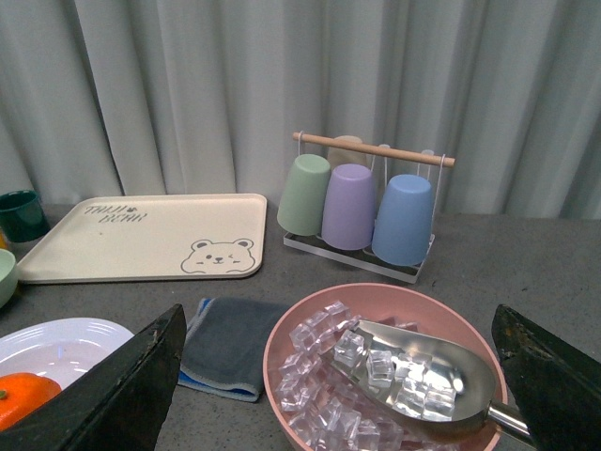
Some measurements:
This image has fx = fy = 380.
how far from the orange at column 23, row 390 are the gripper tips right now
37.5 centimeters

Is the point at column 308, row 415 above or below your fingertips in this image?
below

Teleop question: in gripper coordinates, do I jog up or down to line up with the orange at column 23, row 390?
down

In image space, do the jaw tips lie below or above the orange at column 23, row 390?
above

